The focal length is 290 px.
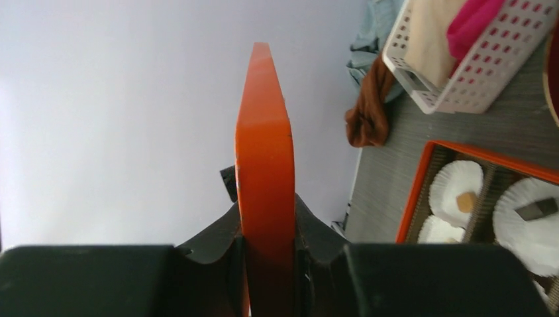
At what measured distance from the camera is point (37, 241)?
0.76m

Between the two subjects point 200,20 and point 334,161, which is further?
point 334,161

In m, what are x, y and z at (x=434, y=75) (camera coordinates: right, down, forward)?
(0.217, -0.116, 0.403)

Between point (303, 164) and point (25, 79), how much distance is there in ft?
2.37

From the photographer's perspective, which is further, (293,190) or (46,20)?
(46,20)

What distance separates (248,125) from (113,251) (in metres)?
0.06

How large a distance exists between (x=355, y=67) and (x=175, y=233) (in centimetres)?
66.5

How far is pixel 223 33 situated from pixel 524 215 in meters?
0.68

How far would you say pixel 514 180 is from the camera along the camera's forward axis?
0.33 metres

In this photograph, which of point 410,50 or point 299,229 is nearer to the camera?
point 299,229

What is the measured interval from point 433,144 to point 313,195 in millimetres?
472

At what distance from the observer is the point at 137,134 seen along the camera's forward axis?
740mm

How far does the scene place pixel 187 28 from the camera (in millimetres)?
697

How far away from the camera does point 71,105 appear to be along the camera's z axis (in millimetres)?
699

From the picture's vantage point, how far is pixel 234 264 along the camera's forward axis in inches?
3.40

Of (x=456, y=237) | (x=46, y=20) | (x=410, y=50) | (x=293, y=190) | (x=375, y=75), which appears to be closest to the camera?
(x=293, y=190)

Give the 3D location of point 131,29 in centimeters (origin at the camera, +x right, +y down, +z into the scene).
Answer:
(-35.4, -30.8, 67.9)

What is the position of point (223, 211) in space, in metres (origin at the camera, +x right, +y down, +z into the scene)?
(-0.162, 0.153, 0.826)

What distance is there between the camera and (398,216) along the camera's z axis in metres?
0.57

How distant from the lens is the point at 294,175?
0.08 m

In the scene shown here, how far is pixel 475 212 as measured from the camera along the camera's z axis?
344 millimetres

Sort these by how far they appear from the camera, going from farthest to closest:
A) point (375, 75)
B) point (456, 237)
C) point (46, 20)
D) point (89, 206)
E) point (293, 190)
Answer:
point (89, 206), point (46, 20), point (375, 75), point (456, 237), point (293, 190)

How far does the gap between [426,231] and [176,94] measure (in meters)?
0.63
